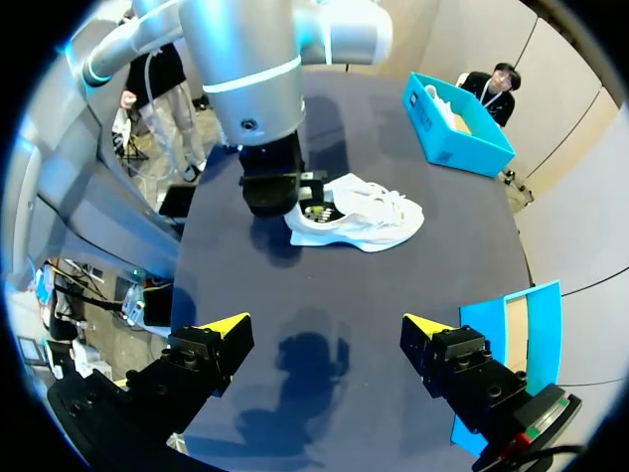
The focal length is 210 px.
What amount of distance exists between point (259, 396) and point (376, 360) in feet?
0.788

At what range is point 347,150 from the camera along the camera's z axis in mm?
531

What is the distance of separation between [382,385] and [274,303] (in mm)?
269

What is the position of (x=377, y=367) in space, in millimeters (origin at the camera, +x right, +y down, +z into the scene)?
(117, 252, 332)

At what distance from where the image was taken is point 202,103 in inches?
72.38

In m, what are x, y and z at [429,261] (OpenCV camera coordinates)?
(0.254, 0.056, 0.411)

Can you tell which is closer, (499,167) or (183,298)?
(183,298)

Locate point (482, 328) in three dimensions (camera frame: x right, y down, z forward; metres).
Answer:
(0.323, 0.179, 0.278)

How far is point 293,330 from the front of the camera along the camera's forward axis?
1.192 ft

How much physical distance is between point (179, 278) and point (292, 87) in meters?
0.439

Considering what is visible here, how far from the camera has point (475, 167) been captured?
494 mm

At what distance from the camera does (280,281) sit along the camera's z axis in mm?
399

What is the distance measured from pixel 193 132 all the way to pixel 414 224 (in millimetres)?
1531

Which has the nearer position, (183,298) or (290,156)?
(290,156)

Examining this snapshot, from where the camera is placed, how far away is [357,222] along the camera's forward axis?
0.347 meters

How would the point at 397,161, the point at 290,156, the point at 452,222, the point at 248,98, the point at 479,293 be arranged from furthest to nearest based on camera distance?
the point at 397,161 → the point at 452,222 → the point at 479,293 → the point at 290,156 → the point at 248,98

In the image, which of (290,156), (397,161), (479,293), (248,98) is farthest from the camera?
(397,161)

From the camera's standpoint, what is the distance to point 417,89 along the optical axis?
514 mm

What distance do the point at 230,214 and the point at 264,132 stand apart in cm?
31.6

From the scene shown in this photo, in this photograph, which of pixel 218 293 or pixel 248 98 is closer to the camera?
pixel 248 98

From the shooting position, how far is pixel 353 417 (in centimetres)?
28.9

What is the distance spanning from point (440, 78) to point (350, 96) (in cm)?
142.5

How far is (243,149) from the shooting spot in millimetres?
229
